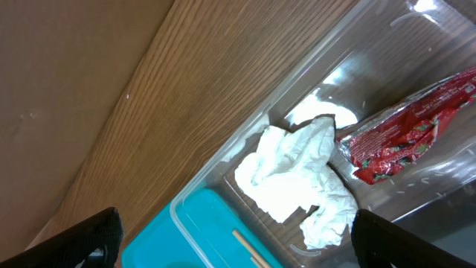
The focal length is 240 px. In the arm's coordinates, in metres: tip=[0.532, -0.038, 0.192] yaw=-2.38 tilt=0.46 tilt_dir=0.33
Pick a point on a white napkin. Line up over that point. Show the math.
White napkin: pixel (285, 177)
Spot straight below the gripper: (306, 129)
Gap right in the image ≈ -0.016 m
Gap up in the image ≈ -0.052 m
Image right, in the arm's axes = (cos(yaw), sin(yaw)) = (cos(-2.38), sin(-2.38)) = (-0.724, -0.690)
Image up, in the arm's axes = (-sin(yaw), cos(yaw)) = (0.690, -0.724)
Move = gap right × image right + gap up × image up = -0.016 × (-0.724, -0.690) + (-0.052) × (0.690, -0.724) = (-0.024, 0.049) m
Goal = tip + move = (0.532, -0.038) + (-0.024, 0.049) = (0.508, 0.011) m
Length of the move = √((-0.024)² + 0.049²) = 0.055 m
Already lined up (within 0.02 m)? 0.055 ≥ 0.02, so no
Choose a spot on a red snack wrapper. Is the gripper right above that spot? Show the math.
Red snack wrapper: pixel (397, 135)
Spot straight below the gripper: (306, 129)
Gap right in the image ≈ 0.080 m
Gap up in the image ≈ 0.005 m (measured in the arm's xy plane; from this camera angle, the point appears below the landing spot)
Image right, in the arm's axes = (cos(yaw), sin(yaw)) = (cos(-2.38), sin(-2.38)) = (-0.724, -0.690)
Image up, in the arm's axes = (-sin(yaw), cos(yaw)) = (0.690, -0.724)
Move = gap right × image right + gap up × image up = 0.080 × (-0.724, -0.690) + 0.005 × (0.690, -0.724) = (-0.054, -0.059) m
Goal = tip + move = (0.532, -0.038) + (-0.054, -0.059) = (0.478, -0.097) m
Length of the move = √((-0.054)² + (-0.059)²) = 0.080 m
Lined up (within 0.02 m)? 0.080 ≥ 0.02, so no
